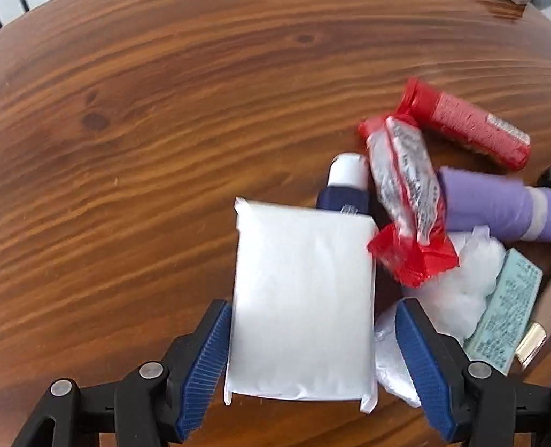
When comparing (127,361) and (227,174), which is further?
(227,174)

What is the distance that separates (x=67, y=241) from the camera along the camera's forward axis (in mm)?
155

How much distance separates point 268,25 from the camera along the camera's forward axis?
235 mm

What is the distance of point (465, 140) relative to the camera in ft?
0.529

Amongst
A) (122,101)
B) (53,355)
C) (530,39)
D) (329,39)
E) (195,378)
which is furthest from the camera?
(530,39)

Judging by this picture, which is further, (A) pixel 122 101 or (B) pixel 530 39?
(B) pixel 530 39

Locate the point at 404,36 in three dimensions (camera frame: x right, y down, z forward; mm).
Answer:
(108, -164, 235)

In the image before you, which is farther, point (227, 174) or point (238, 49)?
point (238, 49)

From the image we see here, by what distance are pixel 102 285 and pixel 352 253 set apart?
0.120m

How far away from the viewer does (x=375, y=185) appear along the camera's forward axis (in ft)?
0.502

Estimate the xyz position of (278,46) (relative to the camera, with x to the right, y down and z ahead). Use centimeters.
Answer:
(0.0, -13.3, 22.1)

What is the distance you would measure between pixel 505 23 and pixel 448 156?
0.294 metres

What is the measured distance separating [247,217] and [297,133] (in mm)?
83

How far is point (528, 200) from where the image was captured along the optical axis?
5.04 inches

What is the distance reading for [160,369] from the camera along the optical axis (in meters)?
0.076

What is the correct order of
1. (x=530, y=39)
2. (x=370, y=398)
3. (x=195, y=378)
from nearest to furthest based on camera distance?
(x=195, y=378)
(x=370, y=398)
(x=530, y=39)

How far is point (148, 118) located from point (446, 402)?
0.208 metres

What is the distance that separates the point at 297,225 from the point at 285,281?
2.1 cm

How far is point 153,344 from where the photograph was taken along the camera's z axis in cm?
13.4

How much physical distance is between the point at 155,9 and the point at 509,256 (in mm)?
347

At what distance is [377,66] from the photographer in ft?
0.700

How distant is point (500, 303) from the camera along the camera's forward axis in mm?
111

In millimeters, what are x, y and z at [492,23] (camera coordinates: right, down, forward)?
(250, -242, 271)
